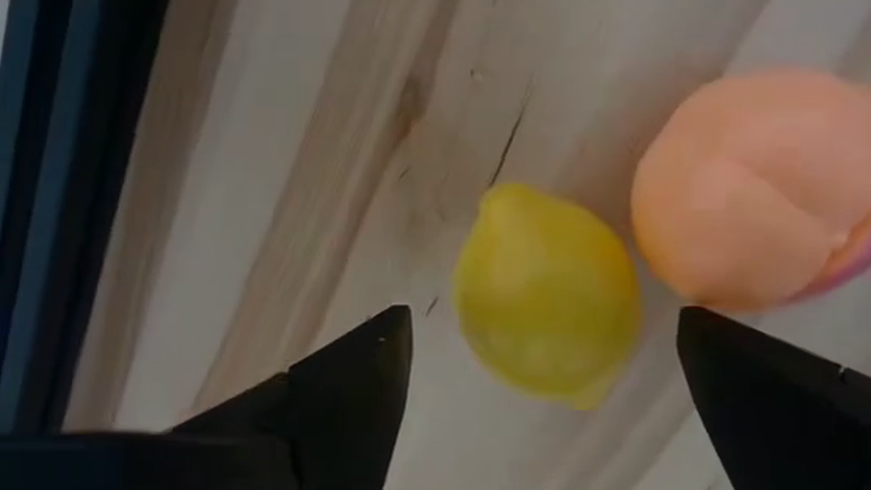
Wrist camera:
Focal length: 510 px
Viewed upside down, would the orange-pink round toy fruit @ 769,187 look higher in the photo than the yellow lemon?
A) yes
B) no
B

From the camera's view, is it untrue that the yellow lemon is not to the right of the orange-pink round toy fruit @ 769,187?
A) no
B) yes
A

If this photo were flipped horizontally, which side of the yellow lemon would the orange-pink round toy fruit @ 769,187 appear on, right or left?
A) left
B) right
A

